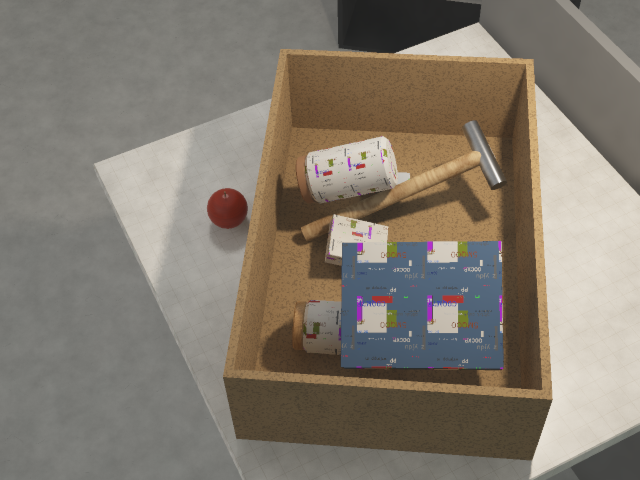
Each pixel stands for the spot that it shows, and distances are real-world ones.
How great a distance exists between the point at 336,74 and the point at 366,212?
24.0 cm

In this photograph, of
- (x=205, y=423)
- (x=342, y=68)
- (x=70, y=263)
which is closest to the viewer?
(x=342, y=68)

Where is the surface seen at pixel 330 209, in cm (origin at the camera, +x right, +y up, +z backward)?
(1.7, 4.9, -157.1)

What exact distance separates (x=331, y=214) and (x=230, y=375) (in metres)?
0.400

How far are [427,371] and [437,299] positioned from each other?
14.8 centimetres

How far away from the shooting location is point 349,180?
1.455 metres

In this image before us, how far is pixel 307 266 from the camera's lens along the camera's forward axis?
1503 mm

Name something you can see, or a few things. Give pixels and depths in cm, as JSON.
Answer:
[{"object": "hammer", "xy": [422, 182], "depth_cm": 149.6}]

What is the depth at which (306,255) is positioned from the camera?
151.6cm

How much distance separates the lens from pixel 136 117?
9.844 feet

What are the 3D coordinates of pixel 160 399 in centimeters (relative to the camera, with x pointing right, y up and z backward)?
(-39.3, -39.3, -240.2)

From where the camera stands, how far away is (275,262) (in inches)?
59.44

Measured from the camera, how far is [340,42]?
10.319ft

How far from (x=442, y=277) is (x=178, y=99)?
1919 mm

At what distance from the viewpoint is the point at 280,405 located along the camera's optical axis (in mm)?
1243

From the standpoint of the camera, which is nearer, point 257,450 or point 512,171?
point 257,450

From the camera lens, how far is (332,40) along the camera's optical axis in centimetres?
319.0

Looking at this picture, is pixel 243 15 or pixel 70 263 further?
pixel 243 15
